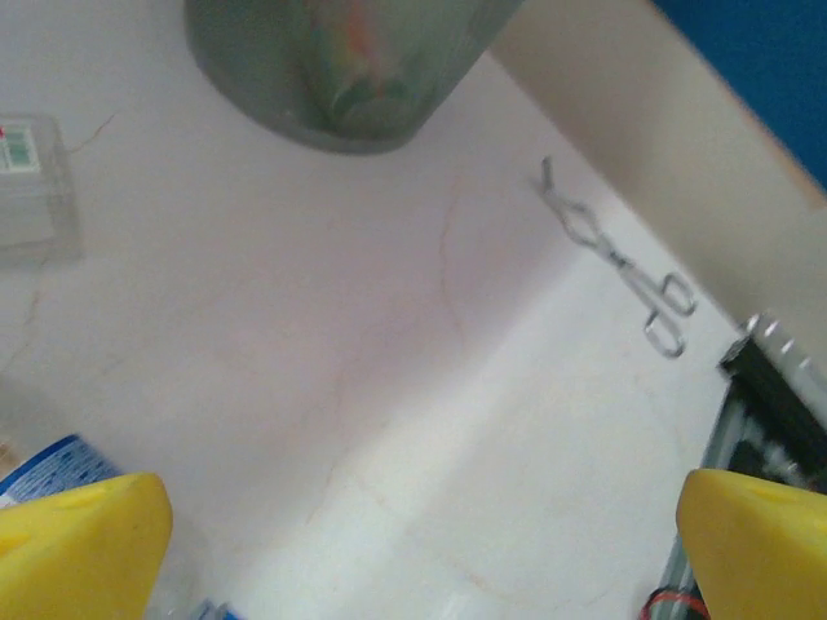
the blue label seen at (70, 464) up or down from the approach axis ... down
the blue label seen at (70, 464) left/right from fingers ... 5.2 inches to the left
